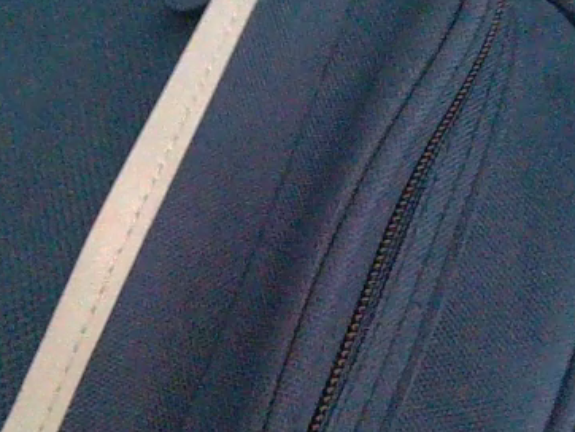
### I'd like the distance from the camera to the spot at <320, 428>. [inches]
The spot at <320, 428> sits about 3.8 inches away.

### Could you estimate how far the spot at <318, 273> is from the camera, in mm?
The camera is 102 millimetres from the spot at <318, 273>.

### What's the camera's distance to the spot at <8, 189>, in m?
0.142 metres or so.

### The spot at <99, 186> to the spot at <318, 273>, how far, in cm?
I get 6.7 centimetres.

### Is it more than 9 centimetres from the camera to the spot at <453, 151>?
Yes.

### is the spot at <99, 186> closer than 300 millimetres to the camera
Yes.

